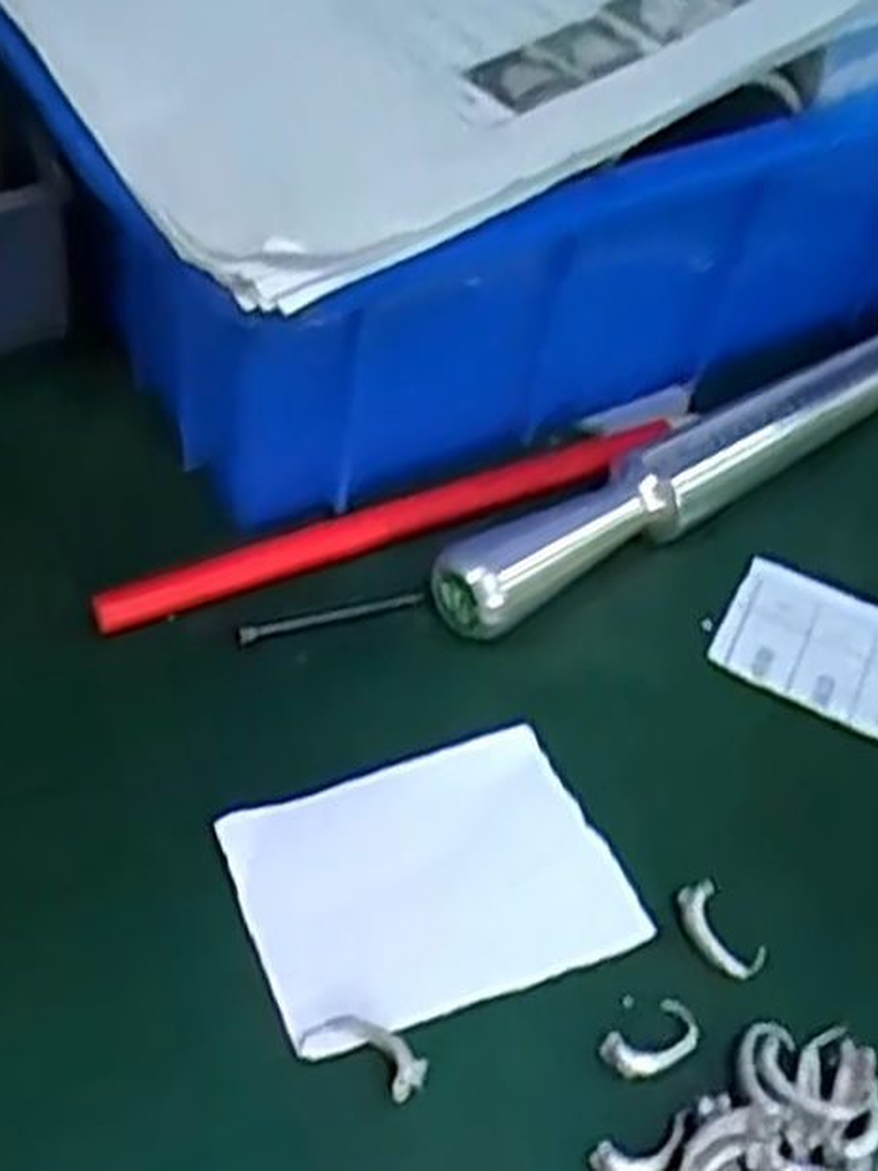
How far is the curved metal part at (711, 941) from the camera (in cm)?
28.1
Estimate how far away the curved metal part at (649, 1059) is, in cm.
26.6
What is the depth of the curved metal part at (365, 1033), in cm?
26.2
